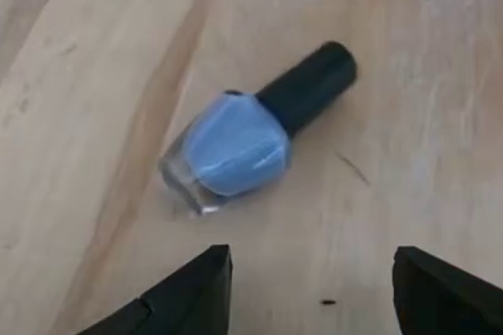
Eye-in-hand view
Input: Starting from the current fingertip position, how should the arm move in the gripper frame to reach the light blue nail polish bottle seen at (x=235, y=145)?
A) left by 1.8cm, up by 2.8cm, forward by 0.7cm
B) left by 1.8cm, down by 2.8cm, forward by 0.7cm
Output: A
